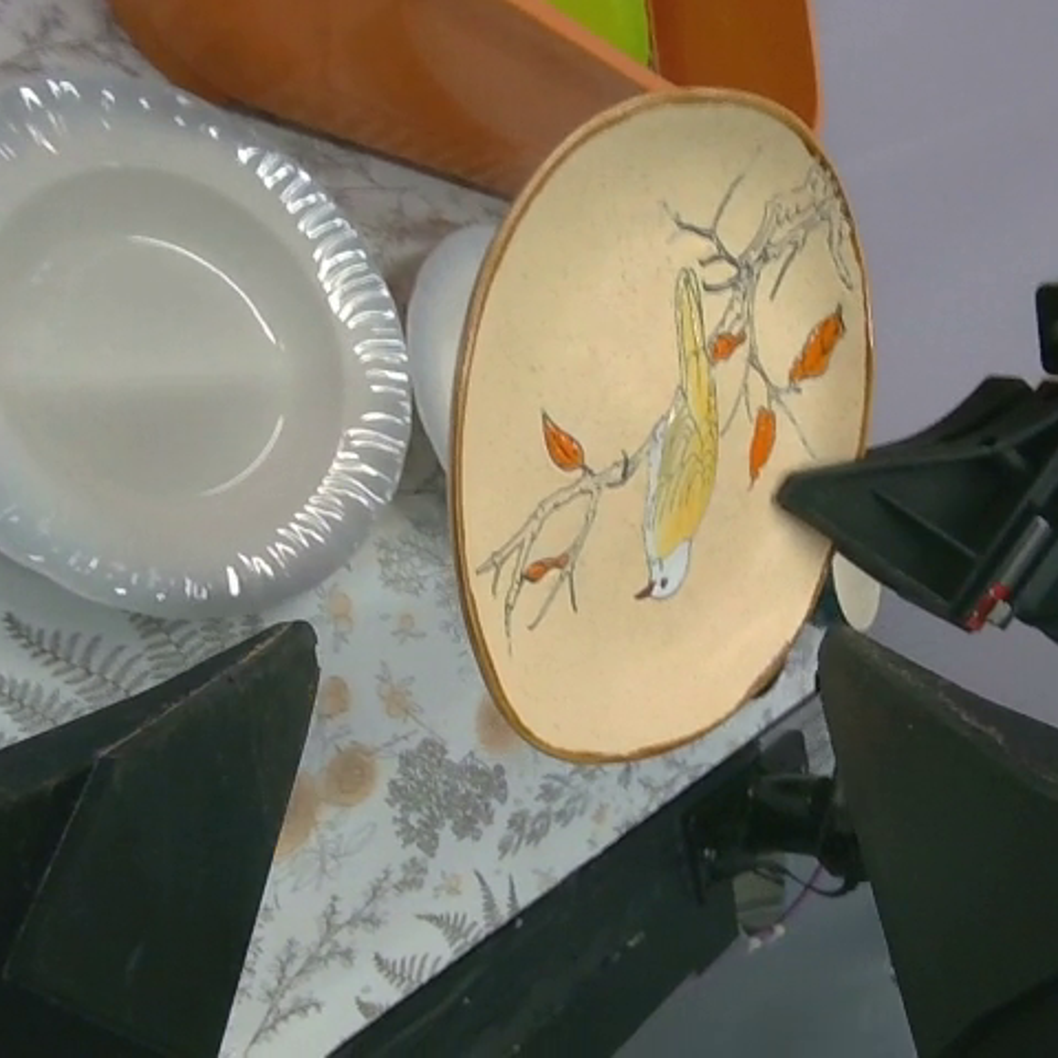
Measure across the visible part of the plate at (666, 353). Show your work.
Actual size ≈ 18.3 cm
Edge pixels: (646, 753), (676, 91)
Size in the image = √((676 − 646)² + (753 − 91)²) = 663 px
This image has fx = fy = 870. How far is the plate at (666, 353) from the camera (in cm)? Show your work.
Depth = focal length × actual size / size in the image = 870 × 18.3 / 663 = 24.0 cm
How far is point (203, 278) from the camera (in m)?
0.370
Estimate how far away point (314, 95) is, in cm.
37.9
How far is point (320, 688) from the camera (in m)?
0.407
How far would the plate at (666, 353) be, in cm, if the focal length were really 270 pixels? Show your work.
Depth = focal length × actual size / size in the image = 270 × 18.3 / 663 = 7.5 cm
